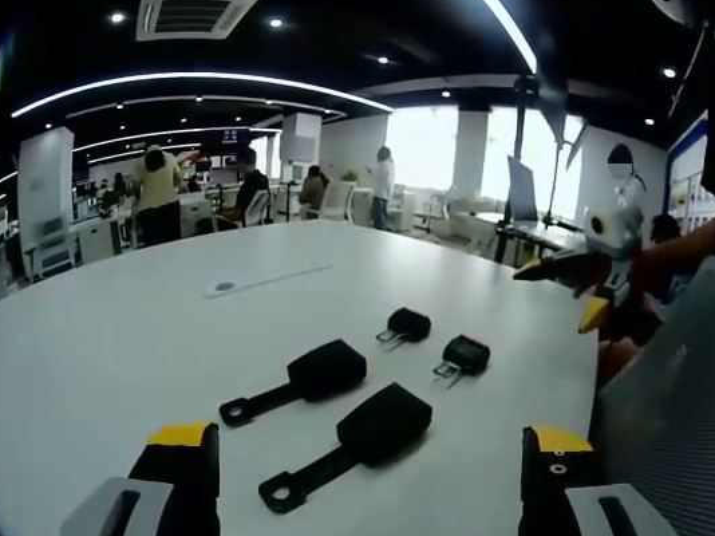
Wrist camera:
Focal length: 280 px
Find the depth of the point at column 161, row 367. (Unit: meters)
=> 0.27 m
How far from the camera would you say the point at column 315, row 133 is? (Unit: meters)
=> 5.29 m
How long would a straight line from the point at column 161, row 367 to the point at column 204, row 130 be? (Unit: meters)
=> 6.21 m
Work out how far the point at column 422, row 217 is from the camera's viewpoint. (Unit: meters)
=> 4.13 m
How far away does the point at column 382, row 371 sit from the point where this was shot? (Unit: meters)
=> 0.31 m
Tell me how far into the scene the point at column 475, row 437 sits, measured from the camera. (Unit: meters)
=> 0.21 m
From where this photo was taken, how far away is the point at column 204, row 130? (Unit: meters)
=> 4.81 m
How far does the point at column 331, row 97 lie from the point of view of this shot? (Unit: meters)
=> 4.72 m
